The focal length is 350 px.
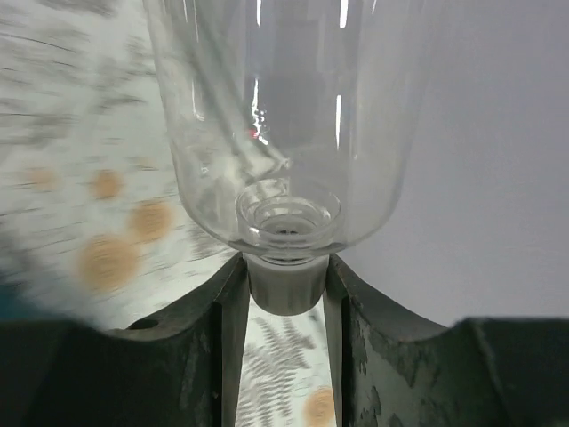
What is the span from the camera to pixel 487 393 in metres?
0.03

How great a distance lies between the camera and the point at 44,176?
22.1 centimetres

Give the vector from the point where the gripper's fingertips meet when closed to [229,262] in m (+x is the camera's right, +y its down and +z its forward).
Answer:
(-0.020, -0.003, -0.020)

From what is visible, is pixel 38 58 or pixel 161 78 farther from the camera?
pixel 161 78

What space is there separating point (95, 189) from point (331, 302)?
0.639 feet

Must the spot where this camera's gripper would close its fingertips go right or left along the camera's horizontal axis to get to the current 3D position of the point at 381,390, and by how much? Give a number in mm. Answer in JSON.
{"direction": "right", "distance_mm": 18}

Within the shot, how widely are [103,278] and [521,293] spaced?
0.901 feet

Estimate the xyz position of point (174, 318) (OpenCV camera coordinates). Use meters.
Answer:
(-0.026, 0.023, 0.079)

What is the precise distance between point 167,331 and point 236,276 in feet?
0.15

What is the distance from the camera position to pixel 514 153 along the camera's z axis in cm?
17.6

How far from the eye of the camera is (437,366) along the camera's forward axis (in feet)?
0.14

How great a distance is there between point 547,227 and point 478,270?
2.00 inches

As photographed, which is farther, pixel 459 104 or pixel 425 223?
pixel 425 223

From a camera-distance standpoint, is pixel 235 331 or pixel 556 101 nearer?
pixel 235 331

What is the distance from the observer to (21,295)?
21.6 centimetres

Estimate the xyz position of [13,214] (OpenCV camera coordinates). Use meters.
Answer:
(-0.170, -0.002, 0.214)

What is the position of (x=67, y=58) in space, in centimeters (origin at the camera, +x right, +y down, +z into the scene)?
(-14.6, -10.5, 22.7)

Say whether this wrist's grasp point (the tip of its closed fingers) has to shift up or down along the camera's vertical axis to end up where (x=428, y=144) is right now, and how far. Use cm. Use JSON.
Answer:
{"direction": "up", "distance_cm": 5.1}

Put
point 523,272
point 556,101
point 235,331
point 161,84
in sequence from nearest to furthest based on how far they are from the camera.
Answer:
point 235,331 < point 556,101 < point 523,272 < point 161,84

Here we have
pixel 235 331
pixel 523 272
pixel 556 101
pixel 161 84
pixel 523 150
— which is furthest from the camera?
pixel 161 84

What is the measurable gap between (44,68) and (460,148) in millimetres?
250

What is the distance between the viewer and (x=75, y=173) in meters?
0.23

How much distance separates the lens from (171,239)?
262 millimetres

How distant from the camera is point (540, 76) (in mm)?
151

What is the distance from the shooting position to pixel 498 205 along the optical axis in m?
0.15

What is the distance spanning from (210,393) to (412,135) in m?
0.13

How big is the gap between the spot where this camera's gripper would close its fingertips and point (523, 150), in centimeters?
13.2
